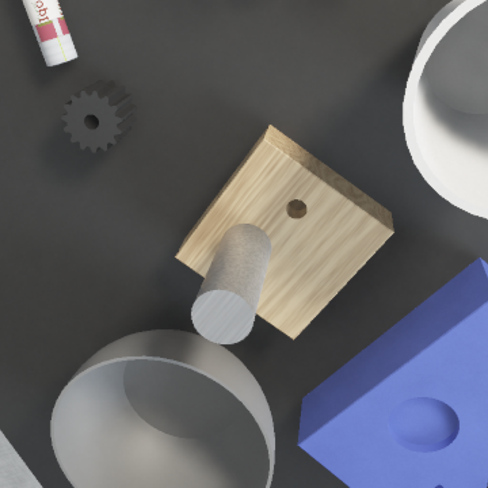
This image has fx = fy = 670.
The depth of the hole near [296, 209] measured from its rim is 11 mm.
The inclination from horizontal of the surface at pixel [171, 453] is 51°.
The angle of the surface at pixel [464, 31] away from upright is 90°.
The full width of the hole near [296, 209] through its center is 9 mm.
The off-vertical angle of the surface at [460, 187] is 8°.
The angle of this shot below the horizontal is 64°.
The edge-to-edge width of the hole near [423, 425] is 32 mm.
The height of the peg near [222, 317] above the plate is 63 mm.
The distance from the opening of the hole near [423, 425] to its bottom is 5 mm.
